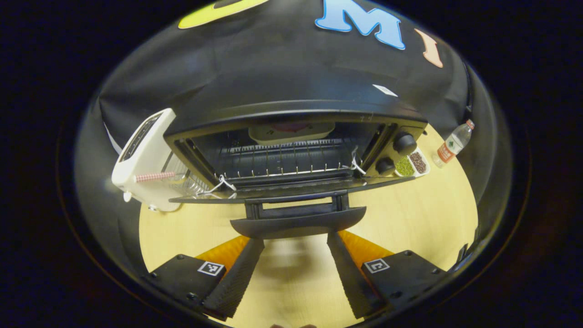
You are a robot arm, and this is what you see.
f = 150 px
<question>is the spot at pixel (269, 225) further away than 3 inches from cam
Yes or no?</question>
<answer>yes</answer>
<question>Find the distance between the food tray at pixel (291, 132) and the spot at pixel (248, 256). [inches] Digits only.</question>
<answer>9.1</answer>
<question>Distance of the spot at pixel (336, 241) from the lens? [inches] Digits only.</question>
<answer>4.4</answer>
